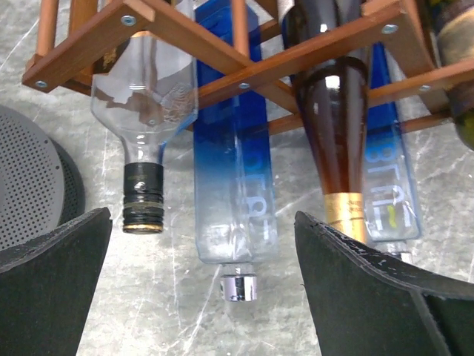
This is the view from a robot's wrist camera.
[request] Would the silver cap at [238, 285] go between two walls 1.4 centimetres apart?
[reply] no
[request] how far apart the silver cap at [238, 285] and the blue bottle at [235, 214]
Use cm.
[reply] 6.4
